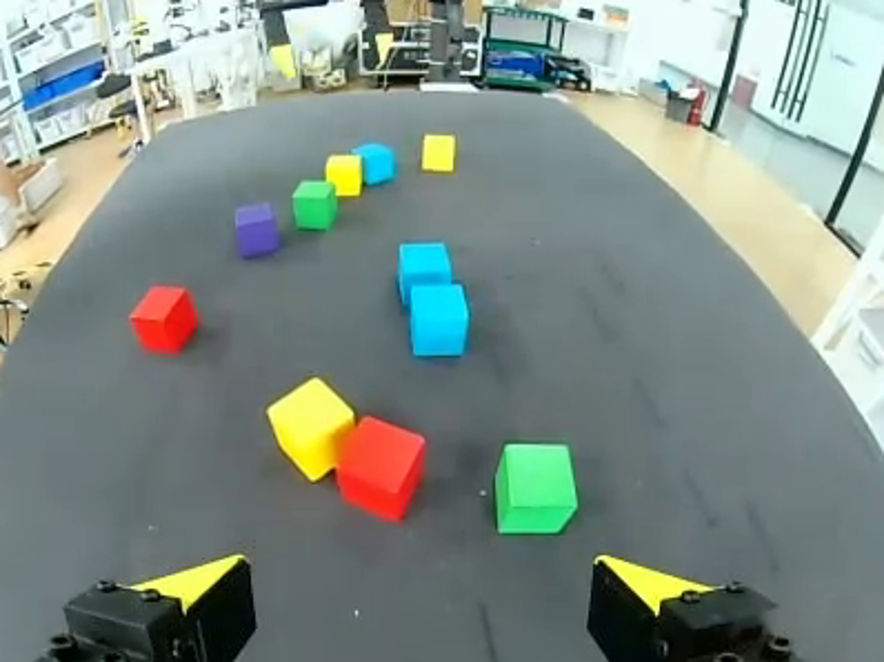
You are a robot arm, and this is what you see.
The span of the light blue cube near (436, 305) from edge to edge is 0.031 metres.
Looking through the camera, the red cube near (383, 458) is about 0.196 metres away.
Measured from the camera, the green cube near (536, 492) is 0.190 metres away.
